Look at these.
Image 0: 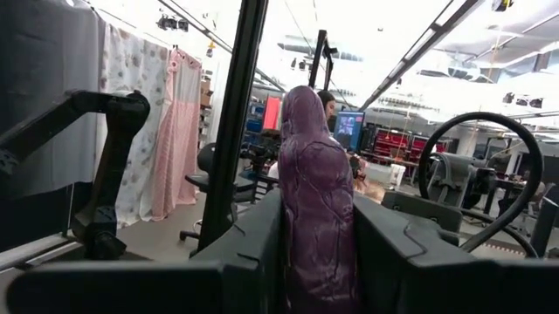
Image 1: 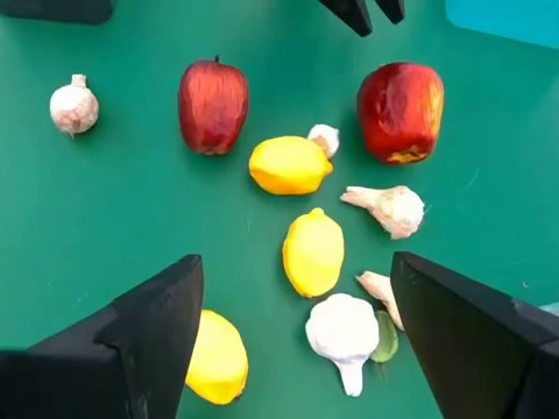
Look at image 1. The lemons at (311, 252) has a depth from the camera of 29 cm.
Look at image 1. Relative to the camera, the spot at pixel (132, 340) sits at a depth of 6 cm.
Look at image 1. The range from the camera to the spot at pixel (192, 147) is 32 cm.
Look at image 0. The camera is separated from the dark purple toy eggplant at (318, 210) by 9 cm.
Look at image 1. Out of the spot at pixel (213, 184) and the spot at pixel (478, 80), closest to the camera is the spot at pixel (213, 184).
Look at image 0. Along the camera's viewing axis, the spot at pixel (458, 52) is 431 cm out.
